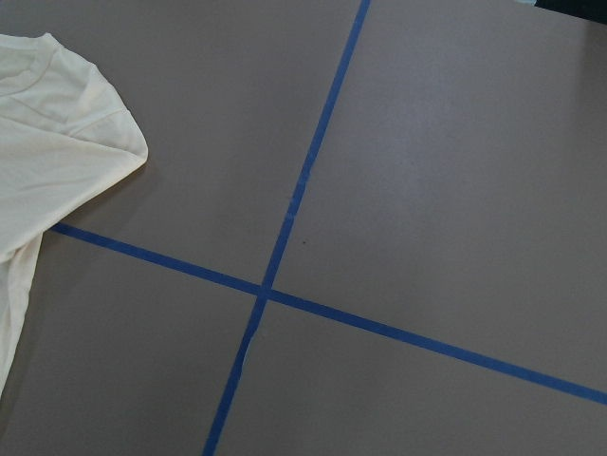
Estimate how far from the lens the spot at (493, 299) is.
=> 41.2 cm
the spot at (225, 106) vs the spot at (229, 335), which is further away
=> the spot at (225, 106)
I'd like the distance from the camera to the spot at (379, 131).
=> 45.6 cm
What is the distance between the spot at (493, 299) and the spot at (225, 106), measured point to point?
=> 32.9 cm
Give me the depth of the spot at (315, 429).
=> 38.0 cm
